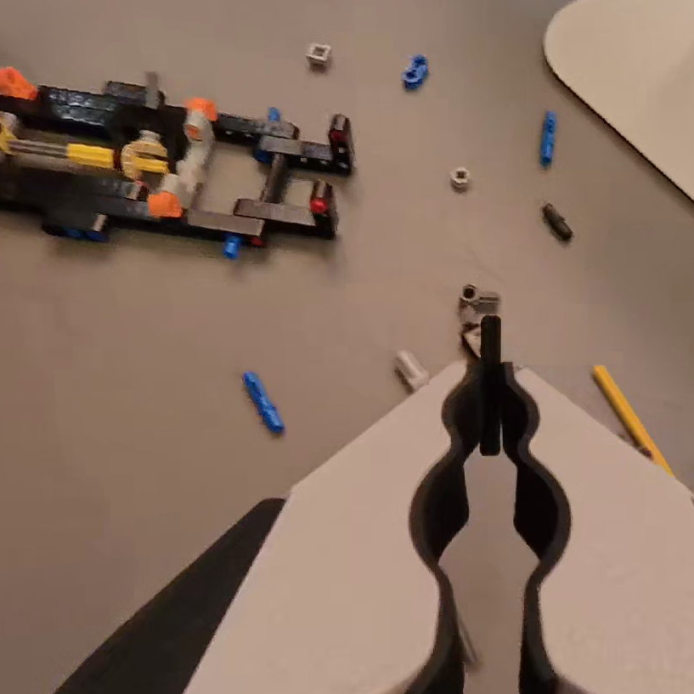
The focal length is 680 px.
**Tell me how far into the scene point <135, 498> sits, measured from the camera.**
Estimated at 9.6 inches.

**the depth at point <327, 528>?**
About 3.5 inches.

**Tell me whether point <106, 272> is closer to the camera than point <476, 662>. Write 1 for yes and 0 for no.**
0

**What depth would a depth sensor at the camera report for point <285, 361>?**
10.2 inches or so.

**Estimate how far from the lens point <137, 476> is.**
Close to 9.8 inches.

**distance from camera to point <39, 483>?**
The depth is 9.9 inches.

**Work out how far point <135, 498> is from point <285, 361>.**
Best guess: 2.7 inches.

